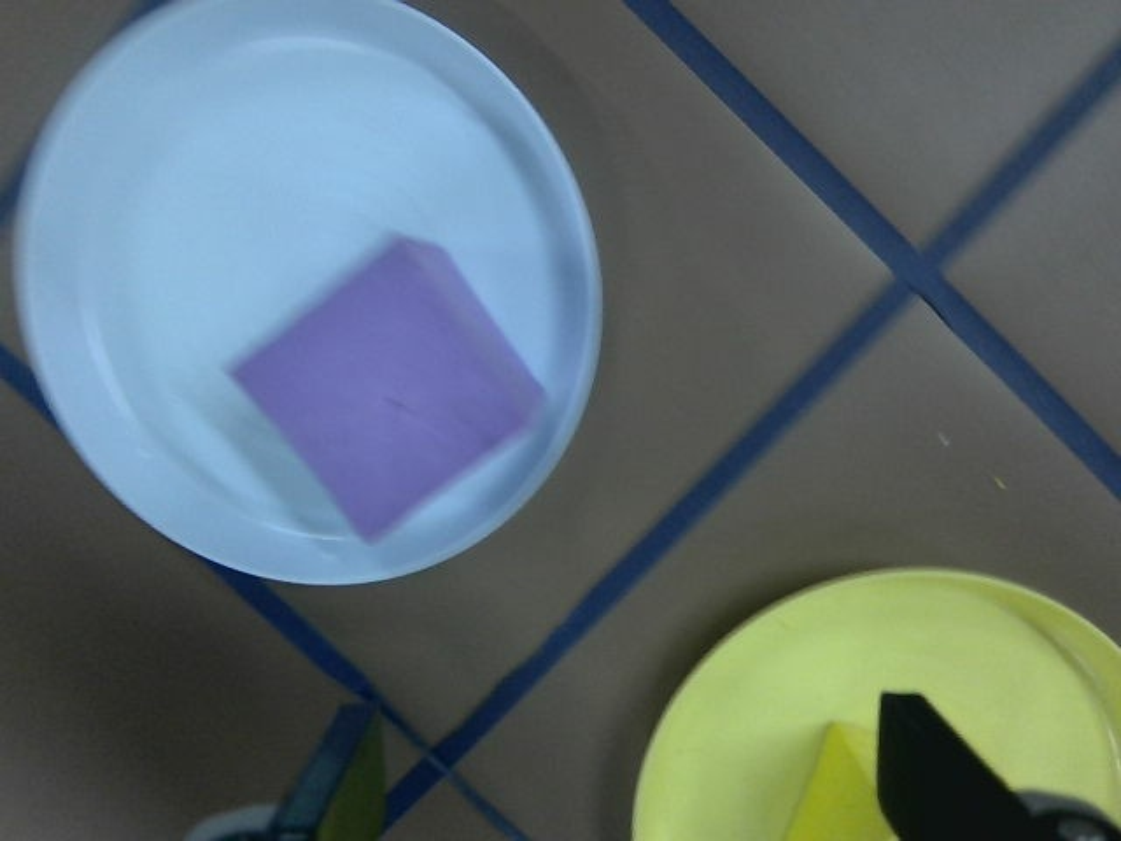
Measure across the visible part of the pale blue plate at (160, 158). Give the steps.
Real size ≈ 19.6 cm
Opposite edges: (18, 292), (601, 292)
Size in the image = 601 - 18 = 583 px
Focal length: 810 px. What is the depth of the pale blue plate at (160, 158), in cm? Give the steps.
Depth = focal length × real size / size in the image = 810 × 19.6 / 583 = 27.2 cm
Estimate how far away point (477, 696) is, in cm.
29.9
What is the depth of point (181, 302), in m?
0.28
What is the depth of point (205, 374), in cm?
28.1
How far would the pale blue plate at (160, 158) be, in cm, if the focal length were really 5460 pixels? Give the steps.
Depth = focal length × real size / size in the image = 5460 × 19.6 / 583 = 183.6 cm
